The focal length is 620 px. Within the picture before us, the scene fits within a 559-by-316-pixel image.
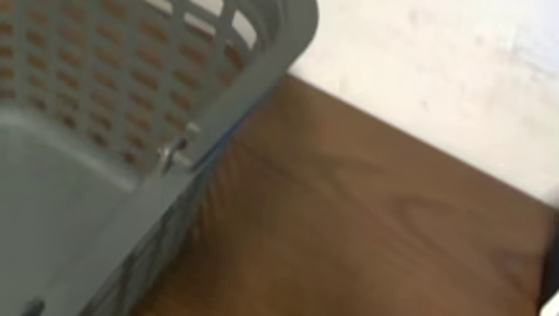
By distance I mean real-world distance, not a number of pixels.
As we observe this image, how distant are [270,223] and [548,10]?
1.035 ft

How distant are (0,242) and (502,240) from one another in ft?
1.592

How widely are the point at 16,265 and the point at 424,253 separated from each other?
14.86 inches

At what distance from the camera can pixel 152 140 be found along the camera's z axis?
1.703 feet

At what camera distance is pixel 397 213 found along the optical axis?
64.0 centimetres

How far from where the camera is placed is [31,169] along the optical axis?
1.781ft

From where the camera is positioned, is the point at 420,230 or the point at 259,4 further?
the point at 420,230

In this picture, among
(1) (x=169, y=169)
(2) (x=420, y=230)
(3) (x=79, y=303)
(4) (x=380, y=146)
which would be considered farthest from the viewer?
(4) (x=380, y=146)

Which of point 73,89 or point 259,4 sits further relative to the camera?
point 73,89

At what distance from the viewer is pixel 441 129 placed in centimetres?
70.1

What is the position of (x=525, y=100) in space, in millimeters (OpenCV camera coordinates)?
(245, -57, 635)

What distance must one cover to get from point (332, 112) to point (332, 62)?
2.18 inches

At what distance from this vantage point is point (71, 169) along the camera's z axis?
0.553 m

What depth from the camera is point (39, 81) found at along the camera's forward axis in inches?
21.43

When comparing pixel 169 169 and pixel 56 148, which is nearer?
pixel 169 169

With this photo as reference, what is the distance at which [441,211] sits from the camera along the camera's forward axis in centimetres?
65.6

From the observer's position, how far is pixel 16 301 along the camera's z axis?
471mm

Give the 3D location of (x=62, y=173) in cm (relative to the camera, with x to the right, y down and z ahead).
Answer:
(-19.5, 1.4, 54.8)

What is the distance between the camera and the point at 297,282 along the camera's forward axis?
56.3 cm

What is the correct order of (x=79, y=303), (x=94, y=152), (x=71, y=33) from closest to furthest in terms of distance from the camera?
(x=79, y=303)
(x=71, y=33)
(x=94, y=152)

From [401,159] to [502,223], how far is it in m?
0.125

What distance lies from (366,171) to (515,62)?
0.180 metres

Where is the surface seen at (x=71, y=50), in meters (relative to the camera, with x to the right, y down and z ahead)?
(-0.167, -0.086, 0.495)
